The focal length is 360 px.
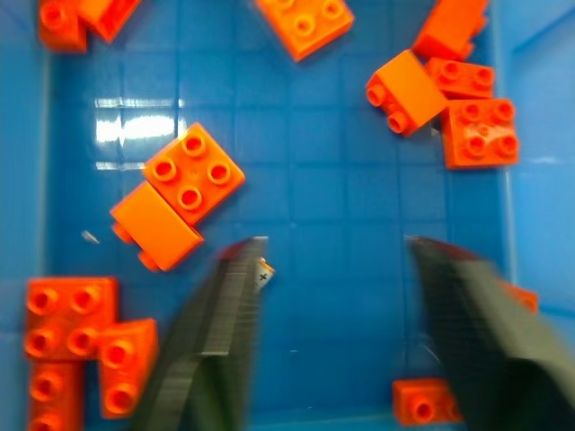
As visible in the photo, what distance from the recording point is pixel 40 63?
0.155 m

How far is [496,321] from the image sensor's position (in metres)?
0.065

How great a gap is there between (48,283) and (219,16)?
0.140 meters

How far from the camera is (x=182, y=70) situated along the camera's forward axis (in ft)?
0.543

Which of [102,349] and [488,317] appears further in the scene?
[102,349]

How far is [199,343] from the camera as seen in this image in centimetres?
6.6

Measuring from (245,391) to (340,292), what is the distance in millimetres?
96

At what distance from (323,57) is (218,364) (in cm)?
15.2

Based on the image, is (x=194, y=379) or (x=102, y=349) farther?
(x=102, y=349)

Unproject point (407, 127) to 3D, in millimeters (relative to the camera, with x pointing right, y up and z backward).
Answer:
(58, 41, -166)

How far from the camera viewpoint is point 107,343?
131mm

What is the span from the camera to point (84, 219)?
154 millimetres

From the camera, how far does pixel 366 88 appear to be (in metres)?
0.171

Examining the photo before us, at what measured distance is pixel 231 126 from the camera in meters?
0.165

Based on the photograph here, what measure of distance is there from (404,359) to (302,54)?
0.150m

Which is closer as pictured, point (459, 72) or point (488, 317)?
point (488, 317)

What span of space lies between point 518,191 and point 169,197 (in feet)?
0.523

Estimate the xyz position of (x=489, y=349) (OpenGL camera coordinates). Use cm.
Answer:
(3.9, -2.5, -6.6)

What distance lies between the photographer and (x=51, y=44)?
0.155 m

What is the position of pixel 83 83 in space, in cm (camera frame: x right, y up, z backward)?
(-9.1, 6.0, -16.0)

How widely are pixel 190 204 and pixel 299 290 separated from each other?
0.060 metres
